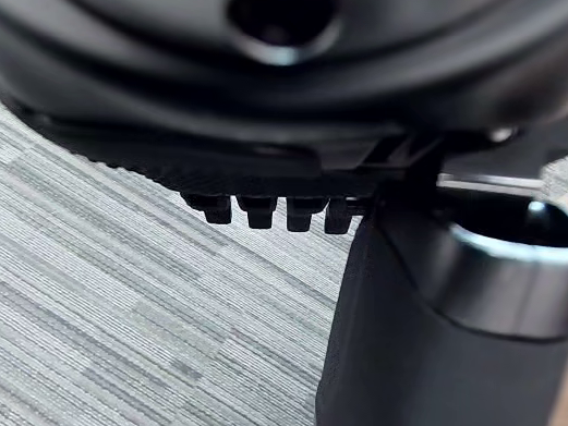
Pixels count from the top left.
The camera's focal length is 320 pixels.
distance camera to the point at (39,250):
19.8 inches
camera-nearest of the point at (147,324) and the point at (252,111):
The point at (252,111)
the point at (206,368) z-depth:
18.4 inches
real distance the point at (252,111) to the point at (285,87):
0.2 inches
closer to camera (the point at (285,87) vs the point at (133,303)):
The point at (285,87)
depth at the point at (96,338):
18.0 inches
